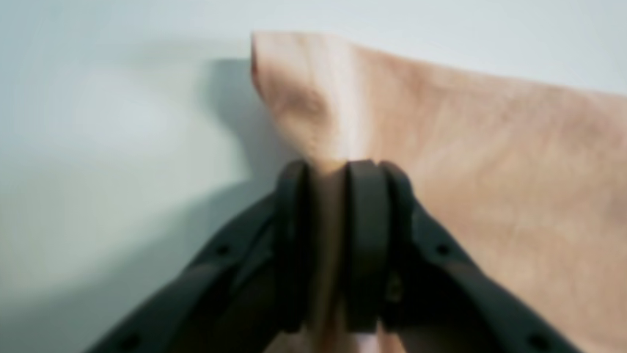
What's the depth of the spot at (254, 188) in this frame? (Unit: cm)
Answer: 12.8 centimetres
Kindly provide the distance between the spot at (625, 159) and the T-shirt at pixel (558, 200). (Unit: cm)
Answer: 2.6 centimetres
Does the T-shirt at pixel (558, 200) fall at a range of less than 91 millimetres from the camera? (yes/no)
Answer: no
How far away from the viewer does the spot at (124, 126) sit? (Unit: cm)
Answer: 14.1 centimetres
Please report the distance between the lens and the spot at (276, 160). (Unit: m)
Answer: 0.131 metres
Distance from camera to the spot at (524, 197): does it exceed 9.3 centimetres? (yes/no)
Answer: yes
